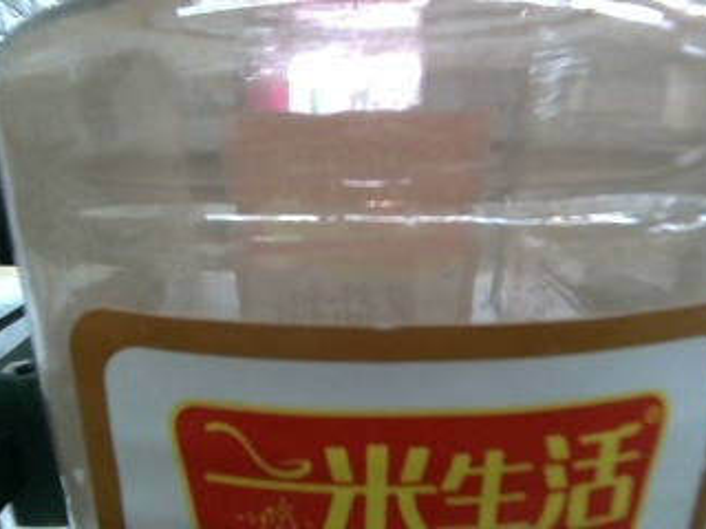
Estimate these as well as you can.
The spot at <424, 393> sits 3.1 cm from the camera.
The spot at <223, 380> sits 3.2 cm from the camera.
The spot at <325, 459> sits 3.3 cm from the camera.
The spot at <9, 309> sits 39.2 cm from the camera.
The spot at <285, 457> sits 3.3 cm from the camera.
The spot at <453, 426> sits 3.2 cm from the camera.
